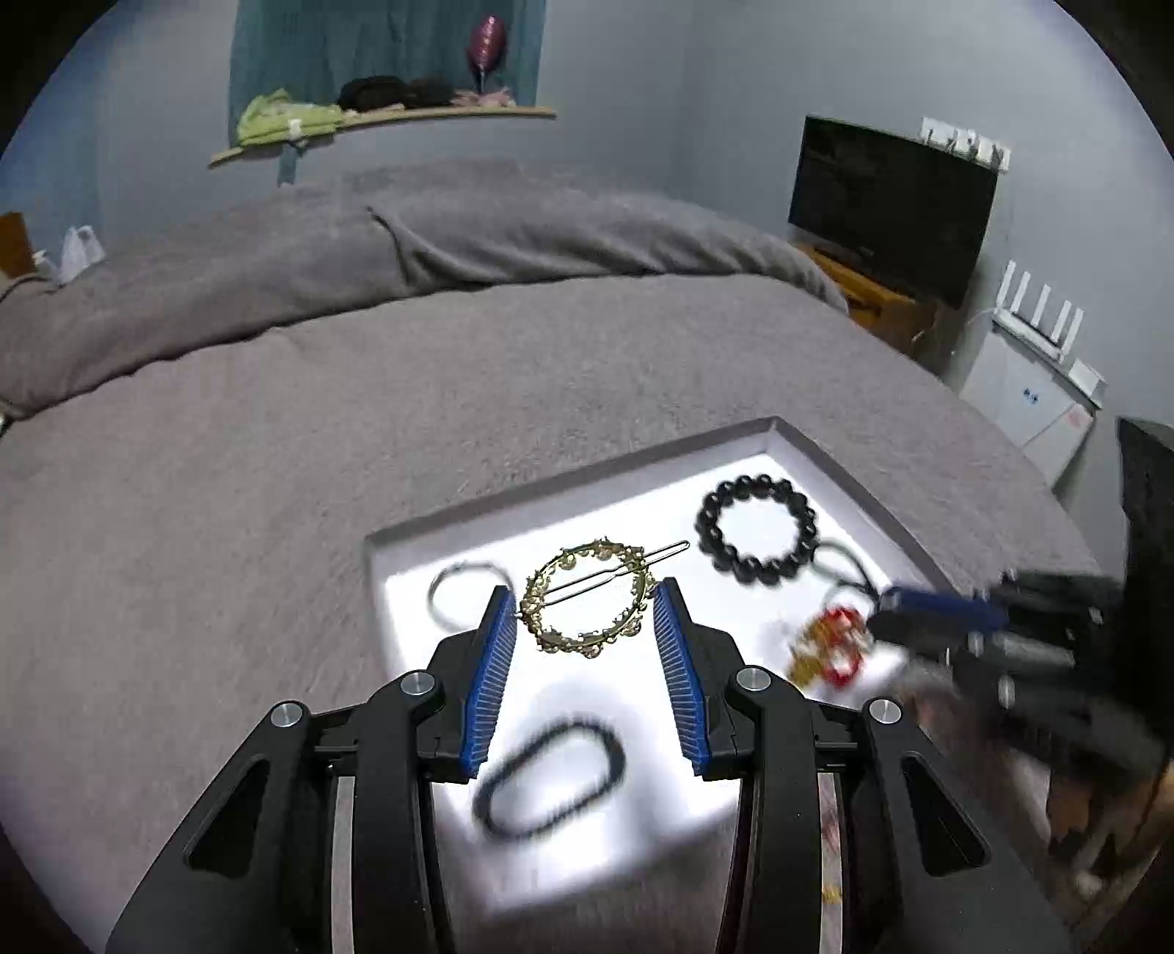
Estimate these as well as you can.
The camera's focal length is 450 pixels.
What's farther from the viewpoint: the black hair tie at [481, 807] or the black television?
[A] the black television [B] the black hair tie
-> [A]
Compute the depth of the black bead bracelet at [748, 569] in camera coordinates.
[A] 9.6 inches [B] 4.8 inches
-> [A]
